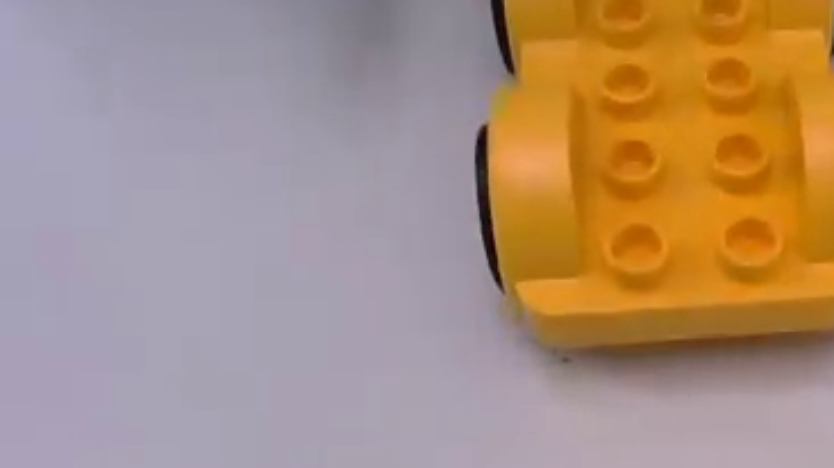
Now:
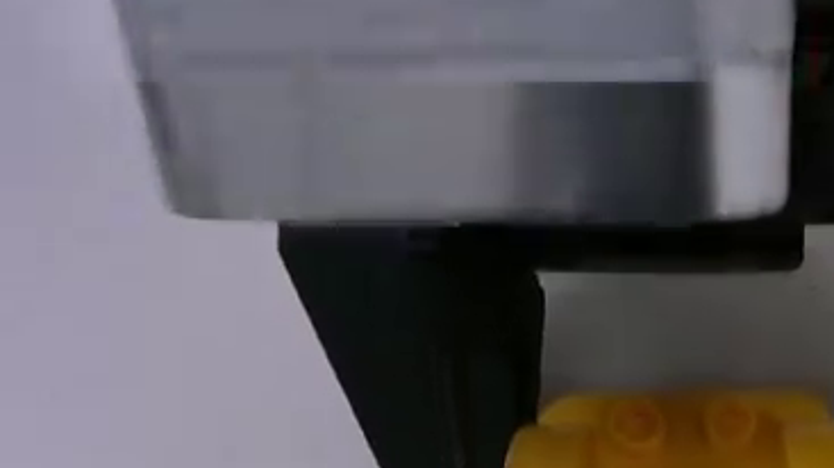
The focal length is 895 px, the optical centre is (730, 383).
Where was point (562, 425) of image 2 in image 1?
moved
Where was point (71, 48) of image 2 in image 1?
out of view
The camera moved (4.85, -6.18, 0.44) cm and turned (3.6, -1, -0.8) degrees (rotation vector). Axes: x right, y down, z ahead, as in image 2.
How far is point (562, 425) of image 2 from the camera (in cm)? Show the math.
In image 1: it moved, so can't triangulate
Depth by eye ~ 13.6 cm
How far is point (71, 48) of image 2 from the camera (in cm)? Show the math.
In image 1: out of view, so can't triangulate
Depth by eye ~ 22.9 cm
